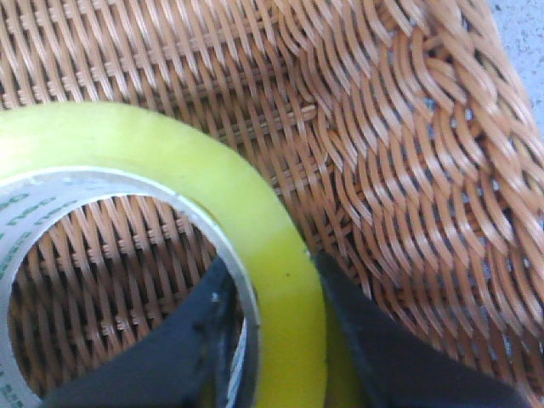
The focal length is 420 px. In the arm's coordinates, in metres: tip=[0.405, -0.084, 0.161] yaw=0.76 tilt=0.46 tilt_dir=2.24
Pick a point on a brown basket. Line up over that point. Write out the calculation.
Brown basket: pixel (380, 112)
Where the gripper would land: (271, 306)
Gap right in the image ≈ 0.034 m
Gap up in the image ≈ 0.059 m
Image right, in the arm's axes = (cos(yaw), sin(yaw)) = (cos(0.76), sin(0.76)) = (0.725, 0.689)
Image up, in the arm's axes = (-sin(yaw), cos(yaw)) = (-0.689, 0.725)
Move = gap right × image right + gap up × image up = 0.034 × (0.725, 0.689) + 0.059 × (-0.689, 0.725) = (-0.016, 0.066) m
Target = tip + move = (0.405, -0.084) + (-0.016, 0.066) = (0.389, -0.018) m
Distance to move = √((-0.016)² + 0.066²) = 0.068 m
Lined up before moving (within 0.02 m)? 0.068 ≥ 0.02, so no
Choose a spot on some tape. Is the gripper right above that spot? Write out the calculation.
Tape: pixel (70, 155)
Where the gripper would land: (271, 306)
Gap right in the image ≈ -0.047 m
Gap up in the image ≈ 0.036 m
Image right, in the arm's axes = (cos(yaw), sin(yaw)) = (cos(0.76), sin(0.76)) = (0.725, 0.689)
Image up, in the arm's axes = (-sin(yaw), cos(yaw)) = (-0.689, 0.725)
Move = gap right × image right + gap up × image up = -0.047 × (0.725, 0.689) + 0.036 × (-0.689, 0.725) = (-0.059, -0.006) m
Target = tip + move = (0.405, -0.084) + (-0.059, -0.006) = (0.346, -0.090) m
Distance to move = √((-0.059)² + (-0.006)²) = 0.059 m
Lined up (within 0.02 m)? 0.059 ≥ 0.02, so no
